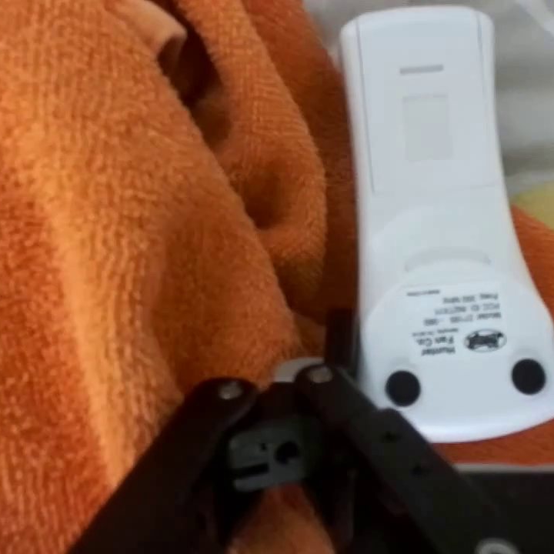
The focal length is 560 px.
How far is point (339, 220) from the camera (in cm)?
17.3
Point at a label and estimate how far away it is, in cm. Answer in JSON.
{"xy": [455, 312], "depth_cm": 14.7}
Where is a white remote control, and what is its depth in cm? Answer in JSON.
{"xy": [461, 362], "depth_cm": 14.3}
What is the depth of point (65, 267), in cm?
11.3
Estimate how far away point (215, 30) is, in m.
0.149
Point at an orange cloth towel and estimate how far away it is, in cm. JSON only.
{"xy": [105, 206], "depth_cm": 11.5}
